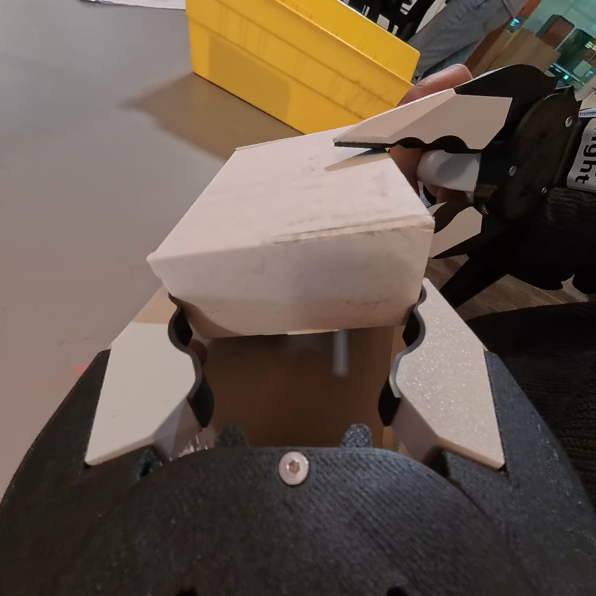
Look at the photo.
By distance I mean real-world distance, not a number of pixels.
distance the point at (x=366, y=116) to the point at (x=590, y=90)	401.3 cm
range to the point at (x=104, y=335)	14.5 cm
the point at (x=590, y=90) z distance from camera	248.5 cm
the point at (x=60, y=374) camera range	12.9 cm
the point at (x=77, y=152) z distance from camera	20.2 cm
camera depth of the point at (x=350, y=165)	12.1 cm
nearer to lens (the point at (x=231, y=199) / the point at (x=366, y=116))	The point at (x=231, y=199)
